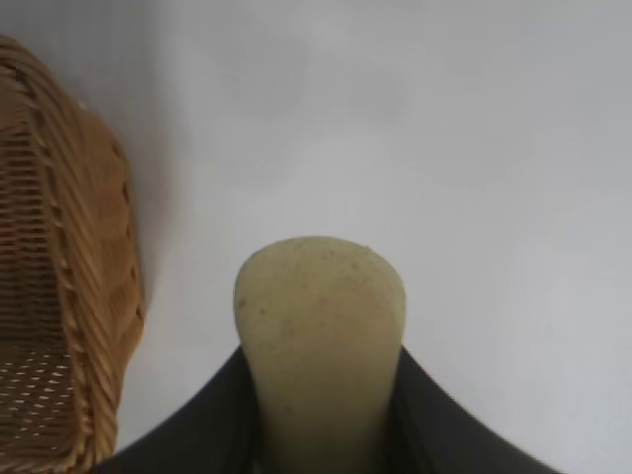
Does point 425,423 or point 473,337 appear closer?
point 425,423

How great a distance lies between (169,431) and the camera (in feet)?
0.241

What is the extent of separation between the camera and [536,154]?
0.757ft

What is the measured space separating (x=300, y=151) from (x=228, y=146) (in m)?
0.038

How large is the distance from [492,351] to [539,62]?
136 mm

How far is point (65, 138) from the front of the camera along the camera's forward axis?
191 mm

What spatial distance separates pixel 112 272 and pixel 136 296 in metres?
0.041

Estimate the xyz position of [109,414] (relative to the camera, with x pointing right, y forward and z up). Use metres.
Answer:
(-0.086, 0.209, -0.077)

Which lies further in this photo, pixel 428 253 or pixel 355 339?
pixel 428 253

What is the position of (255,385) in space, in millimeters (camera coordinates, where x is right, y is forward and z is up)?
(-11, 87, -28)

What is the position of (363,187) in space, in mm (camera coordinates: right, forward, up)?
(22, 248, 19)

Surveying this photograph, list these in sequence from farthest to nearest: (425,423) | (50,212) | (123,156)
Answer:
(123,156) → (50,212) → (425,423)

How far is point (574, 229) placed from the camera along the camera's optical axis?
0.765ft

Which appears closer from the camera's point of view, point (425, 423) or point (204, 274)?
point (425, 423)

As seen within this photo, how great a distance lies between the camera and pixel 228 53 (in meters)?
0.250

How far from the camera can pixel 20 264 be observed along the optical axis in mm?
292

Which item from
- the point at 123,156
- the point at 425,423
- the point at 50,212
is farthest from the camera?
the point at 123,156

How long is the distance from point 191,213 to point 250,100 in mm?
67

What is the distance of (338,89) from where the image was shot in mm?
243

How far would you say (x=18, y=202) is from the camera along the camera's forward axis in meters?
0.286

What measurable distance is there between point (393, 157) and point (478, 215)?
0.049 meters

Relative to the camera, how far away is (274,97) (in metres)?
0.249

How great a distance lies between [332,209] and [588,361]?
5.53 inches
